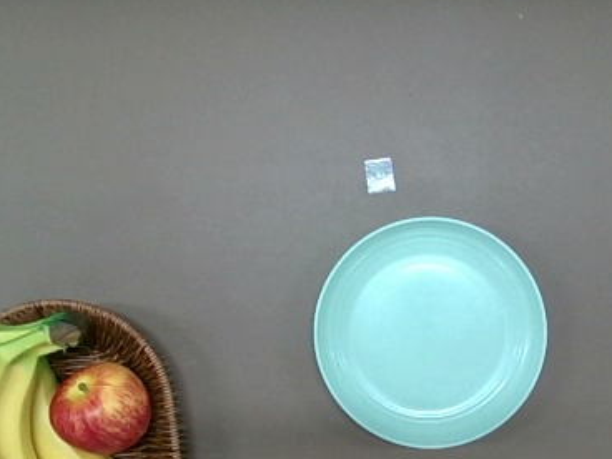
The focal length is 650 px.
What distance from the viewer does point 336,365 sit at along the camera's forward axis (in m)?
0.546

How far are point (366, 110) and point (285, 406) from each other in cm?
27.2

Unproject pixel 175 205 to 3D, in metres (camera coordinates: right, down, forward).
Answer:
(-0.116, -0.020, 0.590)

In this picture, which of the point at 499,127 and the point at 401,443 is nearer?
the point at 401,443

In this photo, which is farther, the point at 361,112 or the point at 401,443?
the point at 361,112

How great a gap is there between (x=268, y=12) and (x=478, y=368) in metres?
0.364

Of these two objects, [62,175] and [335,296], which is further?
[62,175]

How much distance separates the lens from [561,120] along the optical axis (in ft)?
1.842

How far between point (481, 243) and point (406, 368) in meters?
0.126

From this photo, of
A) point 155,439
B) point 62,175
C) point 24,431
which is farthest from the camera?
point 62,175

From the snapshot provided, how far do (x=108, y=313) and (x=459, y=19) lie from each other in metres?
0.397

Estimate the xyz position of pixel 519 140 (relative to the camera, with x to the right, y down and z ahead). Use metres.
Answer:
(0.188, -0.077, 0.564)

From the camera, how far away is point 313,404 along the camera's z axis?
22.20 inches

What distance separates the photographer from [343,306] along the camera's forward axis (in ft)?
1.814

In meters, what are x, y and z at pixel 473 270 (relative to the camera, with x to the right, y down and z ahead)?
(0.146, 0.036, 0.553)

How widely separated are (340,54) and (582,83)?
0.214 metres

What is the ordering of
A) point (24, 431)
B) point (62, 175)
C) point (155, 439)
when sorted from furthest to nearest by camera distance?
1. point (62, 175)
2. point (155, 439)
3. point (24, 431)

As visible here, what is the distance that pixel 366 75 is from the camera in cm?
58.1

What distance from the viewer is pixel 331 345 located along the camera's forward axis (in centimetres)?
54.7

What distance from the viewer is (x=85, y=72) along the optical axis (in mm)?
607

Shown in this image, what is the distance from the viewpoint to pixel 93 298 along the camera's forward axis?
0.591 metres

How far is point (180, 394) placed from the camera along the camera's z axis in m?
0.576

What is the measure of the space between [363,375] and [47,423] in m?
0.266
